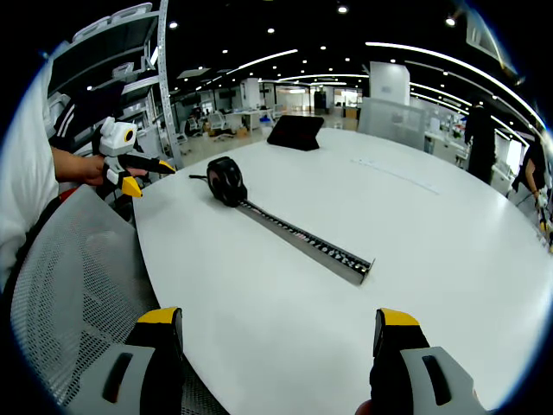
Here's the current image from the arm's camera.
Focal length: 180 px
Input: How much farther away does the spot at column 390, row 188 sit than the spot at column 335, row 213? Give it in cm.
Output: The offset in depth of the spot at column 390, row 188 relative to the spot at column 335, row 213 is 6.2 centimeters.
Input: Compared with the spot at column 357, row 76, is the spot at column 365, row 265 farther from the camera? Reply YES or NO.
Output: NO
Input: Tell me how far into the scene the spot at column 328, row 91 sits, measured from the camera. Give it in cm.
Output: From the viewpoint of this photo, the spot at column 328, row 91 is 483.0 centimeters away.
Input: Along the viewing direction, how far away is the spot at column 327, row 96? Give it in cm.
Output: The camera depth at the spot at column 327, row 96 is 491.4 centimeters.
